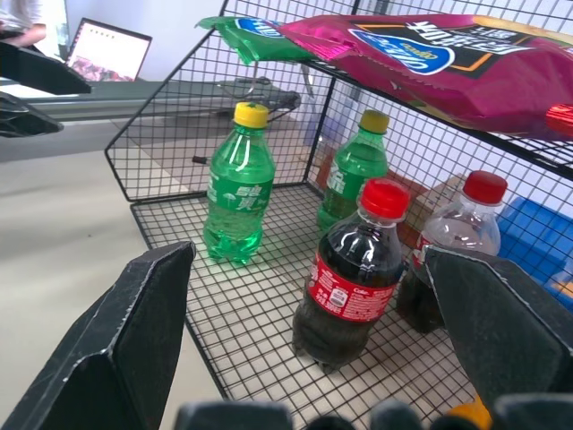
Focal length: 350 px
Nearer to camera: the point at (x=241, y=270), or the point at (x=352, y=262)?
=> the point at (x=352, y=262)
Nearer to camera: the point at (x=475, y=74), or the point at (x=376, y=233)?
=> the point at (x=475, y=74)
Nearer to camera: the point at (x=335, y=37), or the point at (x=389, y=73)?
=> the point at (x=389, y=73)
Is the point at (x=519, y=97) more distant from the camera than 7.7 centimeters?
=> yes
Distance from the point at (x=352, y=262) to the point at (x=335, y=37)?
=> 14.8 centimeters
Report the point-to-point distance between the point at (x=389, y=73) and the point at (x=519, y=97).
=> 6.2 centimeters
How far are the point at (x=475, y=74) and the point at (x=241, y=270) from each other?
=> 27.3 centimeters
